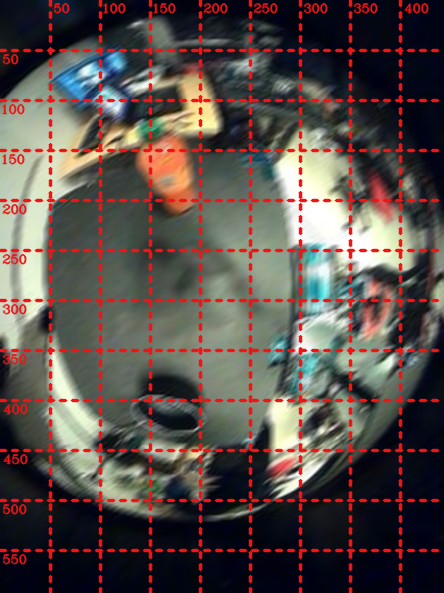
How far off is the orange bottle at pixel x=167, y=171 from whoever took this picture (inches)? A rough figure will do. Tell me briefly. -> Around 7 inches.
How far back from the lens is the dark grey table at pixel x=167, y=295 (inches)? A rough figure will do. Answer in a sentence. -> I'd say 14 inches.
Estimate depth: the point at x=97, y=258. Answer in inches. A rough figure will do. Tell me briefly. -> Depth: 15 inches.
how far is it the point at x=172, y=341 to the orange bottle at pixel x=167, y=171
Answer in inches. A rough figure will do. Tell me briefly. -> Looks like 15 inches.
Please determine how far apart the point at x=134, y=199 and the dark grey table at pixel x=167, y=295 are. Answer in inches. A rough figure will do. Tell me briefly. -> Close to 11 inches.
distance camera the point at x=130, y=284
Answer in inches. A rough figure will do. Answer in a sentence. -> The camera is 14 inches from the point at x=130, y=284.
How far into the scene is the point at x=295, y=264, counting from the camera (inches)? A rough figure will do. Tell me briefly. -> Approximately 15 inches.
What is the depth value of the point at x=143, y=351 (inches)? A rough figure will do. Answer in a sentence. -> It's 14 inches away.
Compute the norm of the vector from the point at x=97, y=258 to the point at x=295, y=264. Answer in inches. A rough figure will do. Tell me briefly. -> Close to 24 inches.
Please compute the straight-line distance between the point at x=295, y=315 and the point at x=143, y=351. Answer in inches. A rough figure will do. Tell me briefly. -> approx 19 inches
